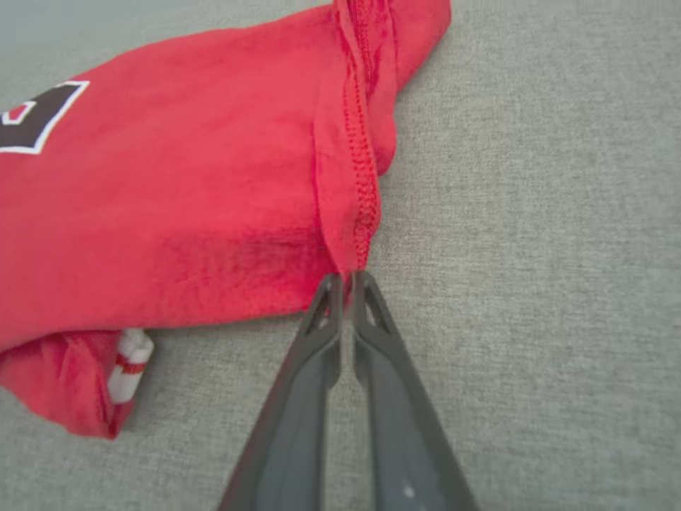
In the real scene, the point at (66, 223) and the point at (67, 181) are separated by 20 millimeters, point to point.
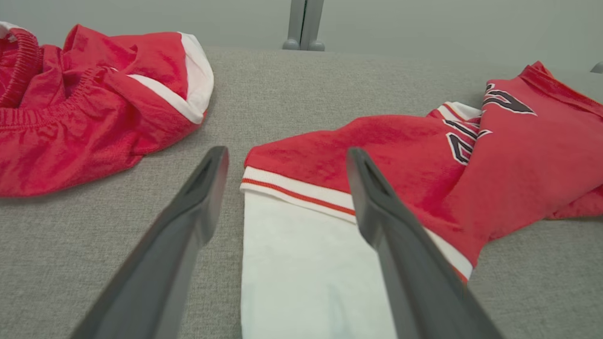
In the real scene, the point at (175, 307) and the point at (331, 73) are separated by 334 millimeters, point to point.
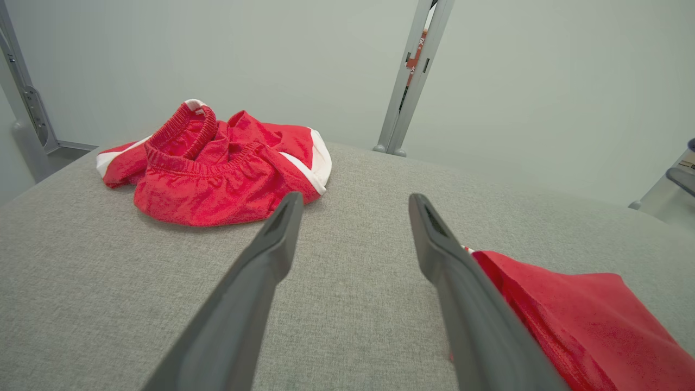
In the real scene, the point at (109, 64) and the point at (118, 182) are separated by 644 millimeters, point to point.
